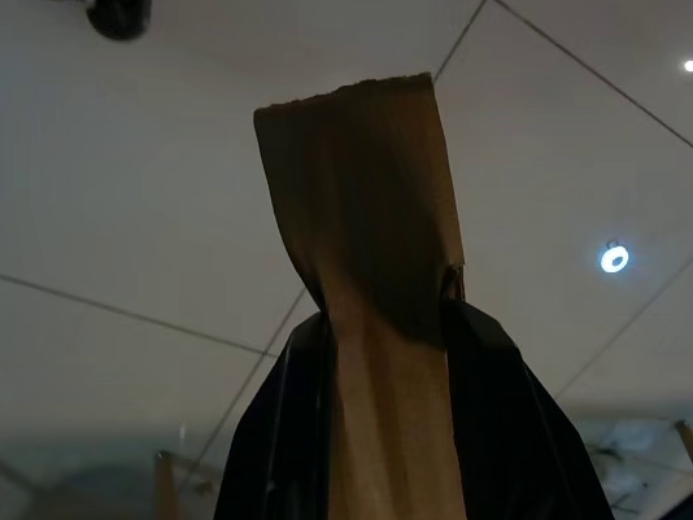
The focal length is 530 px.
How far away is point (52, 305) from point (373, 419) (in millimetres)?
796

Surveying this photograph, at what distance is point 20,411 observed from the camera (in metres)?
0.858

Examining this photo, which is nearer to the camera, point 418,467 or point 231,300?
point 418,467

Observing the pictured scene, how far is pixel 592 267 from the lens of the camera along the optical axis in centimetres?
86.7

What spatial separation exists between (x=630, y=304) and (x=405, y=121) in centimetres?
96.1

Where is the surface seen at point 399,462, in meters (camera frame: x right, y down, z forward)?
(0.012, 0.044, 0.115)

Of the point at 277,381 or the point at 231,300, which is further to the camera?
the point at 231,300

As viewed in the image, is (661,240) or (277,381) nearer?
(277,381)

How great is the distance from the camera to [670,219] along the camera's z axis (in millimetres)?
839

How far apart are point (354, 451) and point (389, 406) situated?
1.3 centimetres

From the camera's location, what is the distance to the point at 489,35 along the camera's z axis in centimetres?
62.5

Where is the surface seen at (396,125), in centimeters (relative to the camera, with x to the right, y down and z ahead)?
(1.0, -2.6, 10.2)

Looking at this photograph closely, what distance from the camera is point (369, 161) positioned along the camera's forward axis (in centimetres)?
10.2

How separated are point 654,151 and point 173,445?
3.085 feet

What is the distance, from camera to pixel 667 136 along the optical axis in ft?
2.506

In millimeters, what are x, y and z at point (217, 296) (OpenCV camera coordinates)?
(-194, 55, 793)

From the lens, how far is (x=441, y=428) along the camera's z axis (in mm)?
113

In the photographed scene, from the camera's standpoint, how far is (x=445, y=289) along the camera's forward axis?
4.24 inches

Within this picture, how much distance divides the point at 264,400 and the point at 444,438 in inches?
1.95

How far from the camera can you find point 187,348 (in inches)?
33.07

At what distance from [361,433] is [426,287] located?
0.035 meters
